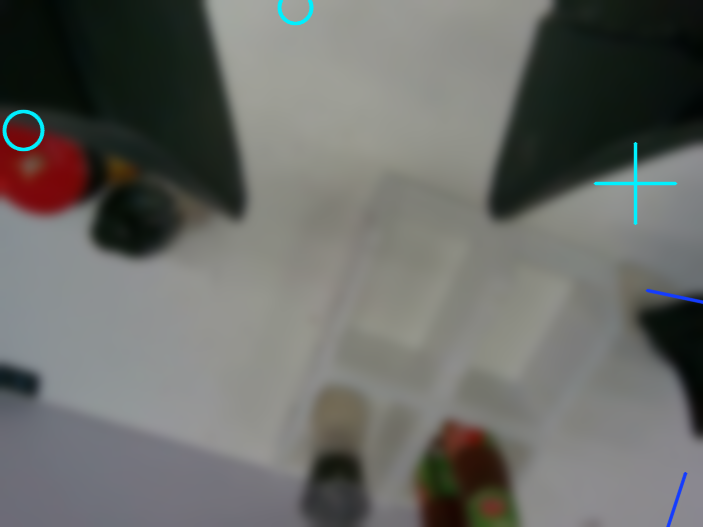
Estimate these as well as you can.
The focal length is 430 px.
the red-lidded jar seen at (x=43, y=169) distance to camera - 11.1 in
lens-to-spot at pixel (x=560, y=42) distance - 4.0 in
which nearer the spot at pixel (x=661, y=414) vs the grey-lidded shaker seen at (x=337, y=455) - the grey-lidded shaker seen at (x=337, y=455)
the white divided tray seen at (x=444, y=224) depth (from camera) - 15.2 in
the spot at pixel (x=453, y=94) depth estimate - 15.4 in
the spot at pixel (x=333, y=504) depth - 14.7 in
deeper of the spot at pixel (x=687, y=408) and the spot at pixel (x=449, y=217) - the spot at pixel (x=687, y=408)
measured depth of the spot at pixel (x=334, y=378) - 15.6 in
